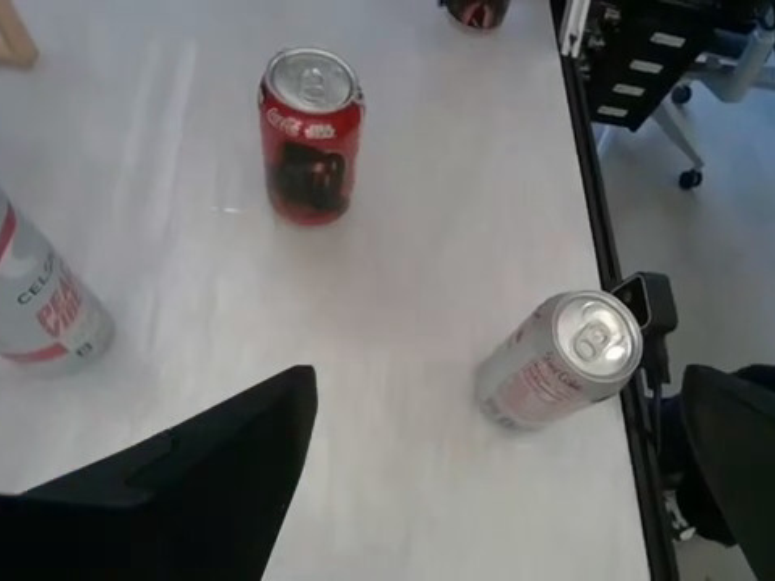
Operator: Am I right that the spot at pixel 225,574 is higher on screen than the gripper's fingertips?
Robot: no
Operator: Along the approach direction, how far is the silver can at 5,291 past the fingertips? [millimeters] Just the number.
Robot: 120
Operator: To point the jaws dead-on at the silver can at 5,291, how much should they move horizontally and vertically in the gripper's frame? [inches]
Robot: left 8.1; down 0.8
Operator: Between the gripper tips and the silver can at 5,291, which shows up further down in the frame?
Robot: the gripper tips
